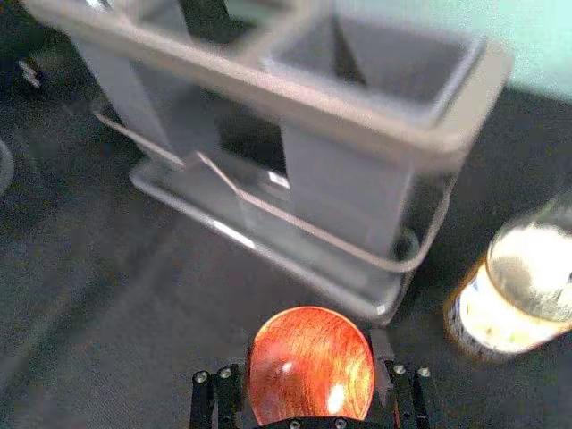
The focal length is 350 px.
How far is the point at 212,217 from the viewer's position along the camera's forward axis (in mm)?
265

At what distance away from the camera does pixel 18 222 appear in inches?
11.90

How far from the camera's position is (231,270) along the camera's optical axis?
0.259 m

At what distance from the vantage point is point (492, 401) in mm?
199

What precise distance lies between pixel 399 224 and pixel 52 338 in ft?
0.800

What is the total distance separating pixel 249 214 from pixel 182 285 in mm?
71

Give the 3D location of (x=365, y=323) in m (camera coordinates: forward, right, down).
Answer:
(0.230, 0.053, 0.070)

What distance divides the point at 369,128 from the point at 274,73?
0.132 ft

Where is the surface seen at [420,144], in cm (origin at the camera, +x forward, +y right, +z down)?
(10.3, 4.0, -2.1)

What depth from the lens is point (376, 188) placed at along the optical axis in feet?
0.476

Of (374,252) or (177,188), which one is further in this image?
(177,188)

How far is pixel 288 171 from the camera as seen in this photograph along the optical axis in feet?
0.573

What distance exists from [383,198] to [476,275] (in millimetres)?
66

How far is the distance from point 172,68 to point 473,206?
0.789 ft

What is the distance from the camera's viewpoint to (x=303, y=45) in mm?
137

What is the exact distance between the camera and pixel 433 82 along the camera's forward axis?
0.460ft

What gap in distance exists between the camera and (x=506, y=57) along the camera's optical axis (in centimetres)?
12.1

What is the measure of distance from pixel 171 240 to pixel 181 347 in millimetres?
85

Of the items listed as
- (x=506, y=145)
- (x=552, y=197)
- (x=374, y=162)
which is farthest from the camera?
(x=506, y=145)

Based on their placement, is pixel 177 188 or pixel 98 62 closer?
pixel 98 62

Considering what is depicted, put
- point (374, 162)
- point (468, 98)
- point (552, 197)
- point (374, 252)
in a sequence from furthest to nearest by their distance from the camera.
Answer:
point (552, 197) > point (374, 252) > point (374, 162) > point (468, 98)

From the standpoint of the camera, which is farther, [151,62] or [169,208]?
[169,208]

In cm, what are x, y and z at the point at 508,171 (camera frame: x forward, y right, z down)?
(29.3, 18.7, -3.7)
